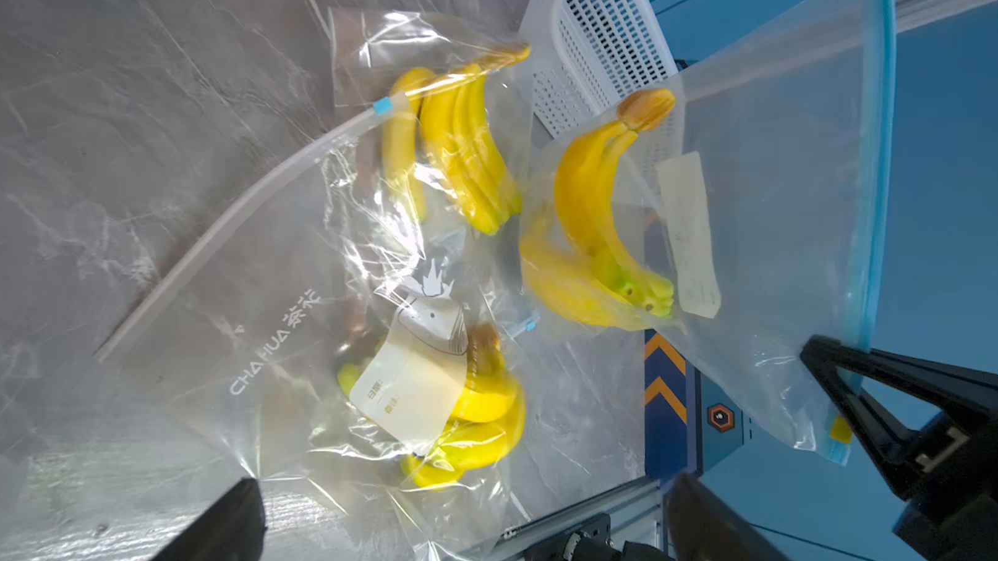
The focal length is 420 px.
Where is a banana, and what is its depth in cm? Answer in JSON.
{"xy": [402, 181], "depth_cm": 37.7}
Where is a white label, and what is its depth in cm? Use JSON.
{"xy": [405, 392], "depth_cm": 29.6}
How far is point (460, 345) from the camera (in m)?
0.373
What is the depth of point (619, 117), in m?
0.305
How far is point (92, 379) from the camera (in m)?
0.245
